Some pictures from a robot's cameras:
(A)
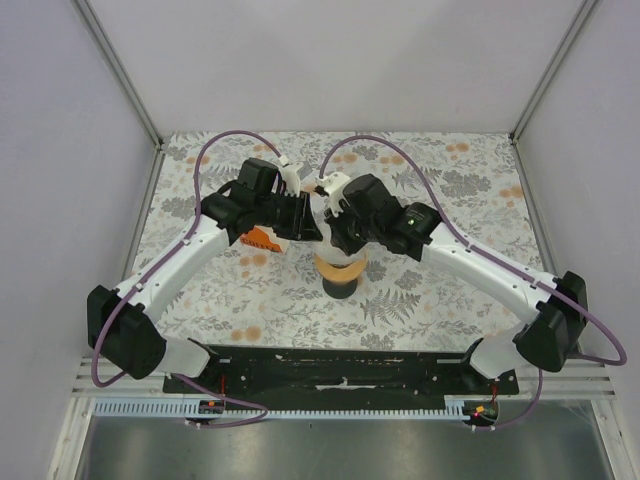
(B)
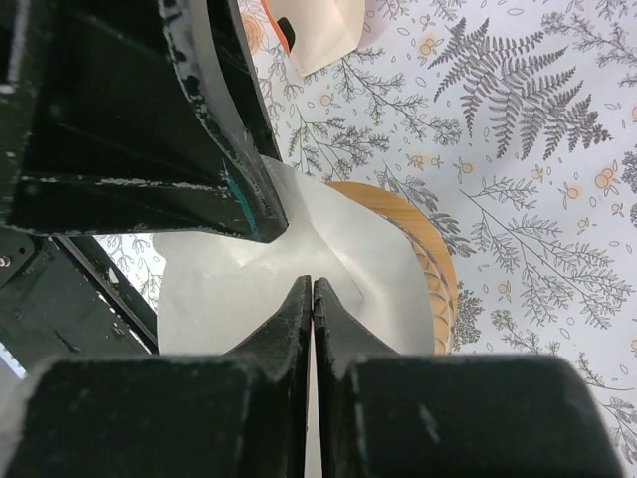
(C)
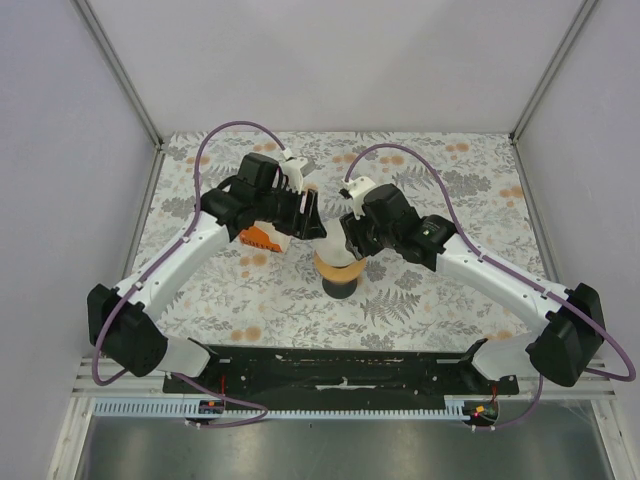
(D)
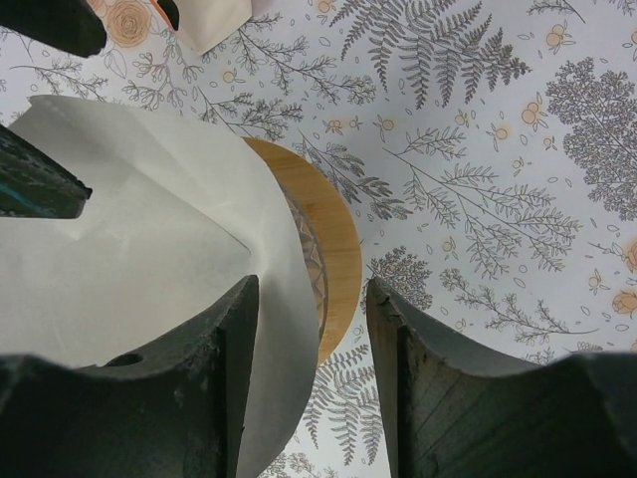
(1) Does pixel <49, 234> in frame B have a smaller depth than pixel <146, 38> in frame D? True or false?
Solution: true
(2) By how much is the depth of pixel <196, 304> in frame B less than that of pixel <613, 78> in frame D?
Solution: 14.5 cm
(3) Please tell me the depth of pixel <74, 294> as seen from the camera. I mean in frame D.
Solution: 13.5 cm
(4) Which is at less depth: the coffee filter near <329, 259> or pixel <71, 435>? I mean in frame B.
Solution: pixel <71, 435>
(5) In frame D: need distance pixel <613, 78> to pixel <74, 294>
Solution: 37.6 cm
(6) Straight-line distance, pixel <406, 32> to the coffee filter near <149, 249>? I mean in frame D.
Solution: 26.5 cm
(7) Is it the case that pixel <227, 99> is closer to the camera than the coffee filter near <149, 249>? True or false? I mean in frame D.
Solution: false
